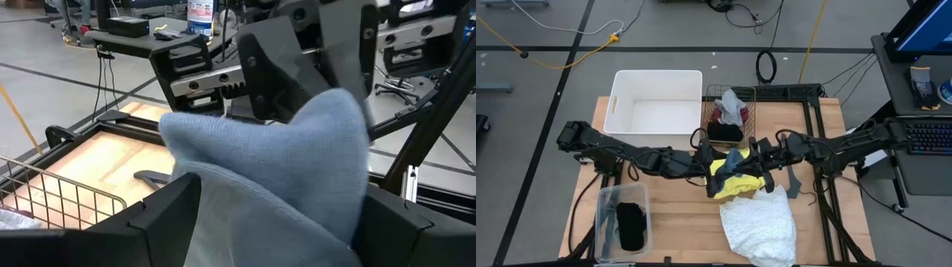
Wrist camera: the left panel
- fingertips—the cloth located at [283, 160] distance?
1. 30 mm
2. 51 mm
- 1
